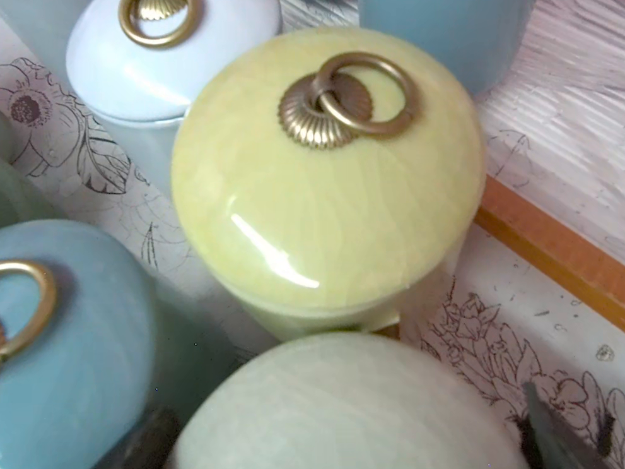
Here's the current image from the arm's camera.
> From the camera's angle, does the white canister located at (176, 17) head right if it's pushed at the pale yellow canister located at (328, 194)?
yes
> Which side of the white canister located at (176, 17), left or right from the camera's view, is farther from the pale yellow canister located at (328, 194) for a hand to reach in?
left
